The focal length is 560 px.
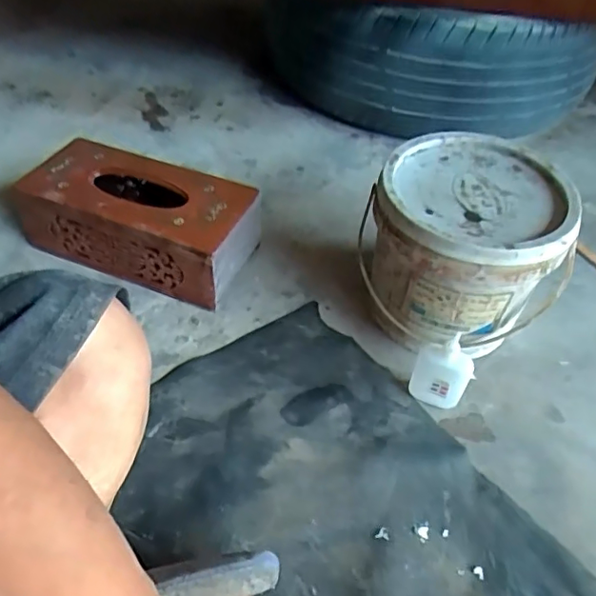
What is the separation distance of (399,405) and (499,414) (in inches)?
4.10

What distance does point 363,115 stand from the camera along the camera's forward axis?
89.7 cm

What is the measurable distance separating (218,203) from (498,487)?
407 mm

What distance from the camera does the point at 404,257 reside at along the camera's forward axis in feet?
1.740

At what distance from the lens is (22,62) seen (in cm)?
101.9

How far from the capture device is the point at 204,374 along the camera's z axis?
57.2 cm

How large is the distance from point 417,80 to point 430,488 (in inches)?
22.78

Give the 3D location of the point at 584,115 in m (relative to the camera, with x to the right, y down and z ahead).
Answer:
(0.504, -0.321, 0.982)

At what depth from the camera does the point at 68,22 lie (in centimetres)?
116.4

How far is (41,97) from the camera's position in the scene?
0.954 metres

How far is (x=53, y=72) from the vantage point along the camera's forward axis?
1.006 metres

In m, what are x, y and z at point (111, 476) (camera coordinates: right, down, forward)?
(-0.111, 0.106, 0.332)

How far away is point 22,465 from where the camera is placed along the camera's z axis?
0.236 meters

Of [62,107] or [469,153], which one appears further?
[62,107]

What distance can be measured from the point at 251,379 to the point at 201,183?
0.773 ft

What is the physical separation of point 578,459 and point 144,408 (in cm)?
42.7

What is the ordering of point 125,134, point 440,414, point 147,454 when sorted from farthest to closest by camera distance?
point 125,134 → point 440,414 → point 147,454

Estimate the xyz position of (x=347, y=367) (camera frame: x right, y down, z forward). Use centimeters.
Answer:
(5.2, 7.5, 59.4)

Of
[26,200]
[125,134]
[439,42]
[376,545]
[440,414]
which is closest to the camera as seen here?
[376,545]

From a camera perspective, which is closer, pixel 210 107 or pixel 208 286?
pixel 208 286

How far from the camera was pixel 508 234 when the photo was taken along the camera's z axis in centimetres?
50.5

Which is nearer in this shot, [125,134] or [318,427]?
[318,427]

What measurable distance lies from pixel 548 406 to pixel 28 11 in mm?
1281
